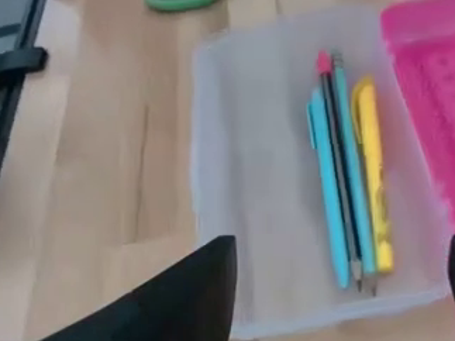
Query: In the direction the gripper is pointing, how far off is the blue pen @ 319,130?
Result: Approx. 7.9 inches.
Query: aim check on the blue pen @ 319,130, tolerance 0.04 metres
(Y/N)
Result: Y
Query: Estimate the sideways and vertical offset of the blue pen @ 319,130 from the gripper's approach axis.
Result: Right 0.1 inches, down 0.9 inches.
